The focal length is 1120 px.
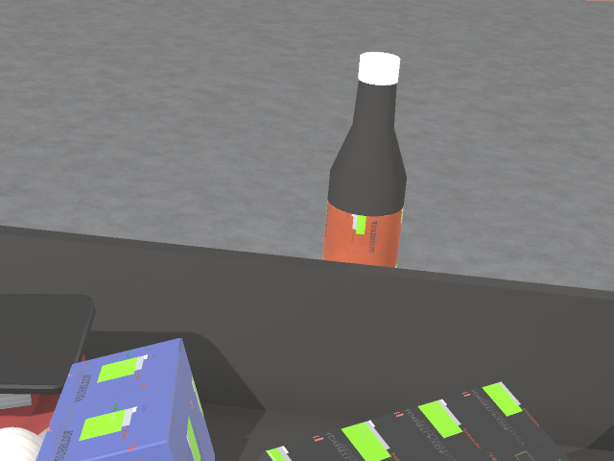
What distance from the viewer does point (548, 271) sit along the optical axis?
8.697 ft

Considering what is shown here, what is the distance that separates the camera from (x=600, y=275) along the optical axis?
2.65m

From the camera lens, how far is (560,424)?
785 millimetres

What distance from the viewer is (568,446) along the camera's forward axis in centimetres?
79.1

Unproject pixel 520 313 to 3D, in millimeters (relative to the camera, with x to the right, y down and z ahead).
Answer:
(143, 56, 754)

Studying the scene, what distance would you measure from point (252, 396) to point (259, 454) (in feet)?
0.19

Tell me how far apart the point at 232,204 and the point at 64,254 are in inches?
83.38

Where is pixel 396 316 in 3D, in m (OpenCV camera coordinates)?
(0.061, 0.058, 0.763)

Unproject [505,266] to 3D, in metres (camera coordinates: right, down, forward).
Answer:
(0.468, 0.085, 2.658)

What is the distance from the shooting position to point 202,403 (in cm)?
80.5

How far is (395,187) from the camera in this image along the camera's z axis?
85.4 cm

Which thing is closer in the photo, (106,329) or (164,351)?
(164,351)

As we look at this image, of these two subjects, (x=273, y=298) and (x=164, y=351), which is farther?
(x=273, y=298)

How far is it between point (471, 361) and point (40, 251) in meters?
0.31

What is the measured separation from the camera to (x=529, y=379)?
0.77m

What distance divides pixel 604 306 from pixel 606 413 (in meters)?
0.08

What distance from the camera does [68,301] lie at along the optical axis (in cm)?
69.9

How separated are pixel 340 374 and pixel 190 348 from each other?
0.11m

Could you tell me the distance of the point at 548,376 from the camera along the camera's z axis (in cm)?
77.0

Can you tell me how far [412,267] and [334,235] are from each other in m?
1.76
